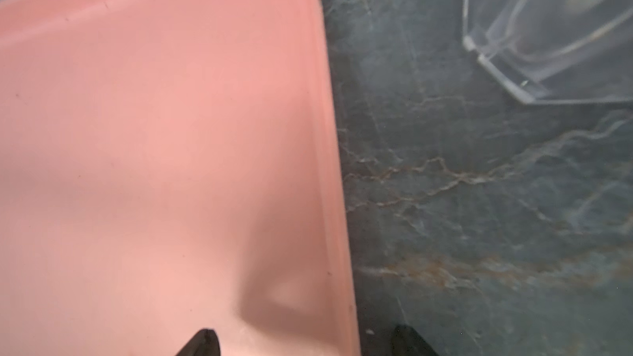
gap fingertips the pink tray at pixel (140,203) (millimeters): 86
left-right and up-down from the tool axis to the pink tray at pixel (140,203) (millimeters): left by 70, then up by 30
